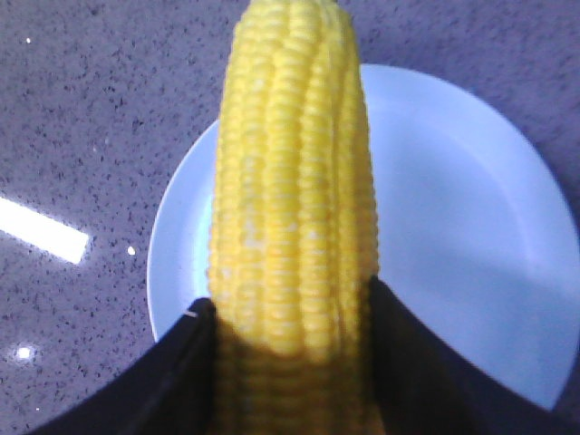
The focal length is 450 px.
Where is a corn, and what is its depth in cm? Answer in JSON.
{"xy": [292, 200], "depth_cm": 10.5}
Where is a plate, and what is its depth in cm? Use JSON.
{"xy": [471, 236], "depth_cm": 19.2}
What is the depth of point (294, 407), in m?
0.093
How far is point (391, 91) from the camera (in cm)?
20.5
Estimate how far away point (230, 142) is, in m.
0.115
